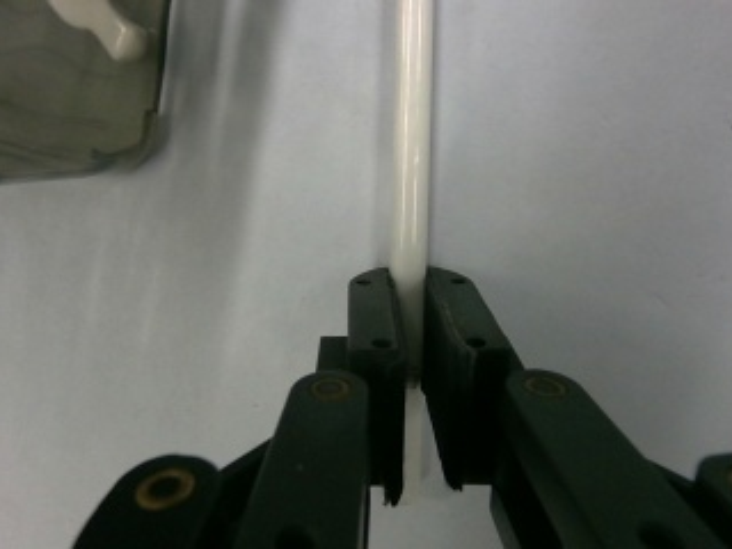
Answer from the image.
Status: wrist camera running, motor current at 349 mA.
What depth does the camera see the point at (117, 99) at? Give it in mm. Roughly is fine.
87 mm
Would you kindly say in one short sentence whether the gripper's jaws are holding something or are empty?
The jaws are closed around a thin rod.
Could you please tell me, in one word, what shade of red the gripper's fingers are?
Black
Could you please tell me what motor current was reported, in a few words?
349 mA
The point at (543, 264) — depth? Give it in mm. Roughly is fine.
104 mm
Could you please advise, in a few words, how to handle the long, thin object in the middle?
Grip gently and avoid bending it.
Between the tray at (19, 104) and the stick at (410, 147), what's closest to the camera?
the tray
